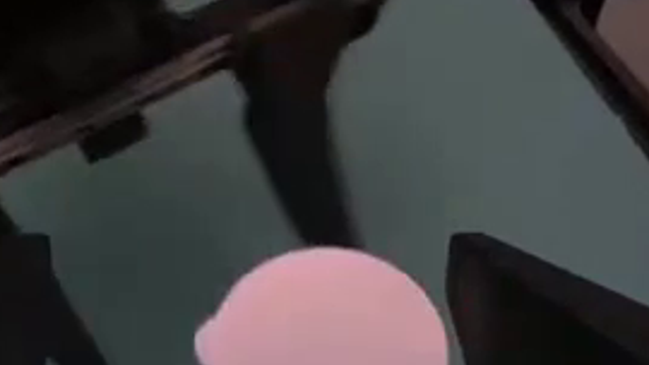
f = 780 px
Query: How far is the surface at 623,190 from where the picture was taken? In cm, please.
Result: around 25.2 centimetres
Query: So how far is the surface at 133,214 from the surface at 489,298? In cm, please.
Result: around 17.6 centimetres
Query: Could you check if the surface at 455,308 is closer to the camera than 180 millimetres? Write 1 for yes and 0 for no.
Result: 1
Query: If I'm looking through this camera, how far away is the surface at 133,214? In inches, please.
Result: around 10.0 inches
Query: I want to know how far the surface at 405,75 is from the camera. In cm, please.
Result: around 29.4 centimetres
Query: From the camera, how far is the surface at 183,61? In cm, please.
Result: around 20.2 centimetres
